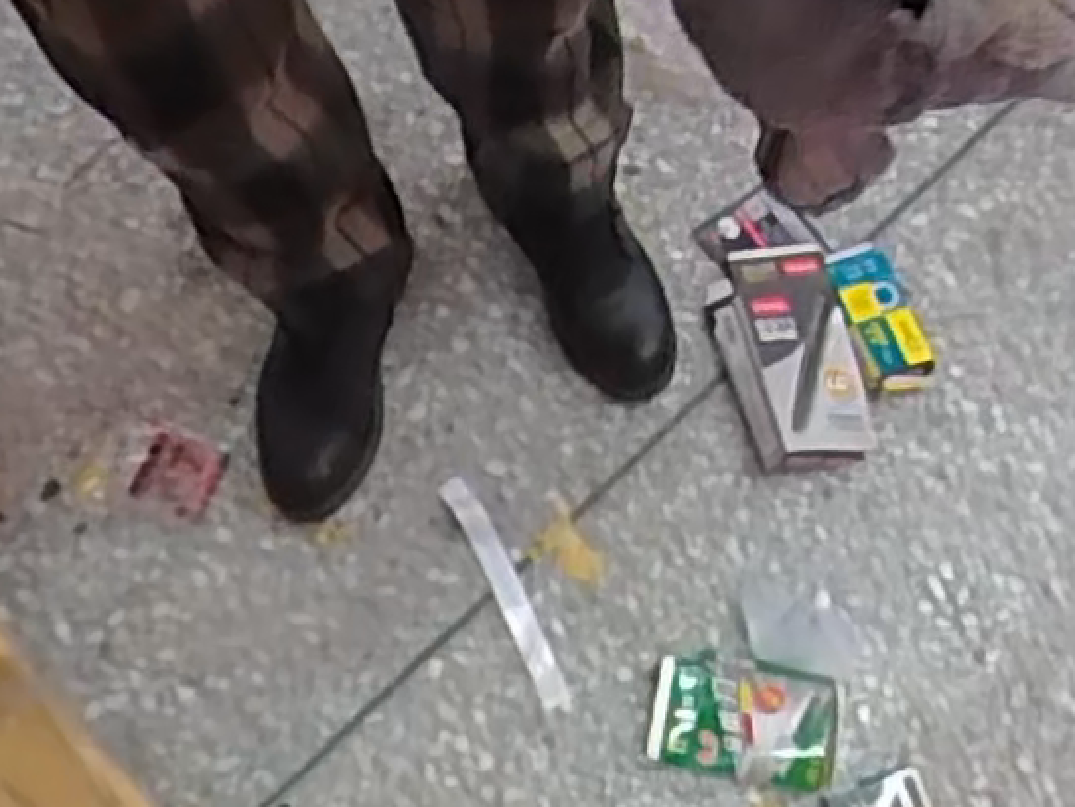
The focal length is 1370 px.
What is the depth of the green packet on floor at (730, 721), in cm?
101.8
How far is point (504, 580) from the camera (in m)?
1.06
